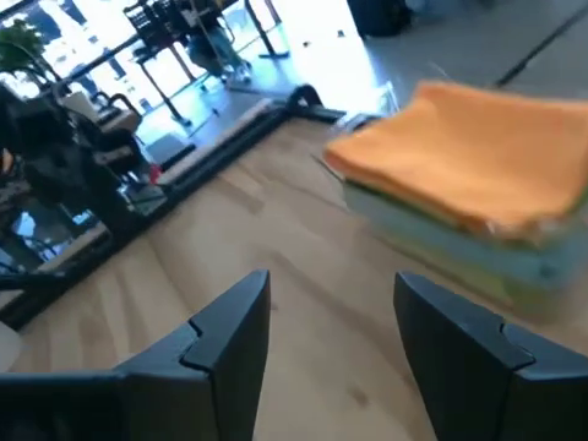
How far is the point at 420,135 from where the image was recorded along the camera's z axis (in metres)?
0.378

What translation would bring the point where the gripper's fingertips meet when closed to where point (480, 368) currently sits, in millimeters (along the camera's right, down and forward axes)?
(19, 7, -41)

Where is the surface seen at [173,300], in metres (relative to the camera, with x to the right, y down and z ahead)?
(-0.152, 0.101, 0.506)

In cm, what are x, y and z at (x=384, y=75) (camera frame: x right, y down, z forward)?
(68.6, -110.4, 299.7)

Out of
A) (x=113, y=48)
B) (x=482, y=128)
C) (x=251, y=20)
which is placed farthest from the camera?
(x=251, y=20)

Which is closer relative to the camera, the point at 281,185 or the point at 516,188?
the point at 516,188

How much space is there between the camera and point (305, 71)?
3.826 meters

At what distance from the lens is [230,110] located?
3513 millimetres

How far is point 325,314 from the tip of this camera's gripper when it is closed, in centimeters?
27.7

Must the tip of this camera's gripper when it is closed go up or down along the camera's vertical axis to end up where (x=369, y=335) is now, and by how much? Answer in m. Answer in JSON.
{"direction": "down", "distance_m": 0.079}

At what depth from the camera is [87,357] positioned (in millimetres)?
501

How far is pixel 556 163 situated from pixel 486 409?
0.899ft

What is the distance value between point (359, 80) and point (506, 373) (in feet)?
10.873

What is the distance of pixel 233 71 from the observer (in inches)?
149.47

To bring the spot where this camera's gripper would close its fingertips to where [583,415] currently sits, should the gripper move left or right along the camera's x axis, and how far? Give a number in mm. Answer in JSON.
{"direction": "right", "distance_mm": 21}

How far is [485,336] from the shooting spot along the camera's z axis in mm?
70

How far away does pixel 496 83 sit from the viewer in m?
2.256

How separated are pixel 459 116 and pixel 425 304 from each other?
12.71 inches

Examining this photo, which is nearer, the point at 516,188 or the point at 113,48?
the point at 516,188

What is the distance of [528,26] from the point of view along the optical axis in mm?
2577

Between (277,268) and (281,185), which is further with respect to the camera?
(281,185)

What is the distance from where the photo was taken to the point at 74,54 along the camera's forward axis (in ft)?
10.844

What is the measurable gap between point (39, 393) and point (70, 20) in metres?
3.974

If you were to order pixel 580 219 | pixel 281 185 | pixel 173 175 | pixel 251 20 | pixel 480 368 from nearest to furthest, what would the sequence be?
pixel 480 368
pixel 580 219
pixel 281 185
pixel 173 175
pixel 251 20

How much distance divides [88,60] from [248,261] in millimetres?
3592

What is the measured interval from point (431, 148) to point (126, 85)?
12.150 ft

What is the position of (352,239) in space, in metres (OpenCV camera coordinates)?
(0.064, 0.021, 0.435)
